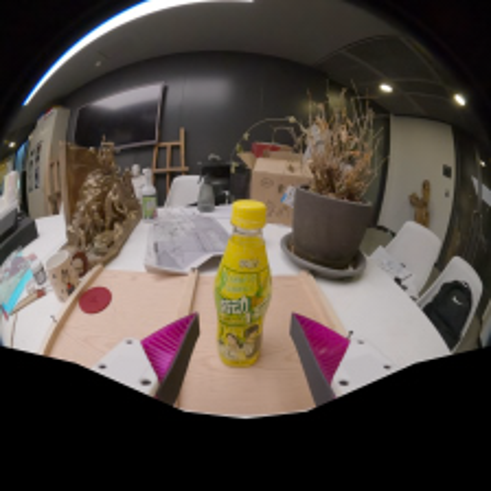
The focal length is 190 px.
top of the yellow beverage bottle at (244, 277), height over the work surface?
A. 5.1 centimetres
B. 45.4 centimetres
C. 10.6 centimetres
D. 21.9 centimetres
D
